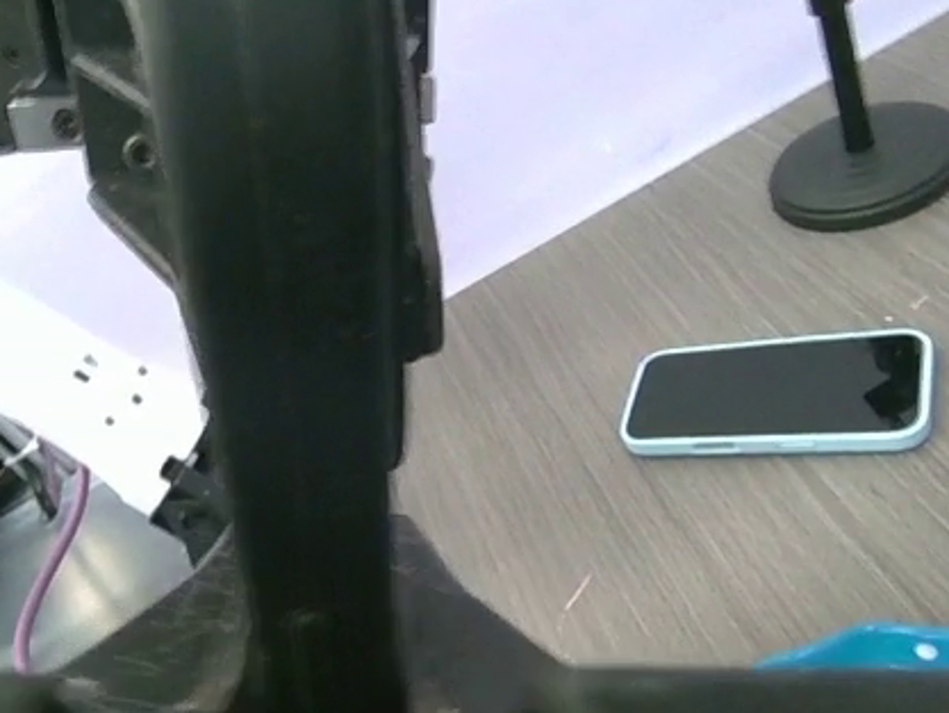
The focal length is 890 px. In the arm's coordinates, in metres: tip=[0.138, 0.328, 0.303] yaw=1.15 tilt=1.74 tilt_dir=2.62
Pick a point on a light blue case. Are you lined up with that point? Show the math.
Light blue case: at (779, 390)
Going straight down, the gripper lands: below the image
Gap right in the image ≈ 0.120 m
Gap up in the image ≈ 0.275 m
Image right, in the arm's axes = (cos(yaw), sin(yaw)) = (cos(1.15), sin(1.15)) = (0.408, 0.913)
Image up, in the arm's axes = (-sin(yaw), cos(yaw)) = (-0.913, 0.408)
Move = gap right · image right + gap up · image up = 0.120 · (0.408, 0.913) + 0.275 · (-0.913, 0.408) = (-0.202, 0.222) m
New position = tip + move = (0.138, 0.328) + (-0.202, 0.222) = (-0.064, 0.550) m
Length of the move = √((-0.202)² + 0.222²) = 0.300 m
Lined up (within 0.02 m)? 0.300 ≥ 0.02, so no
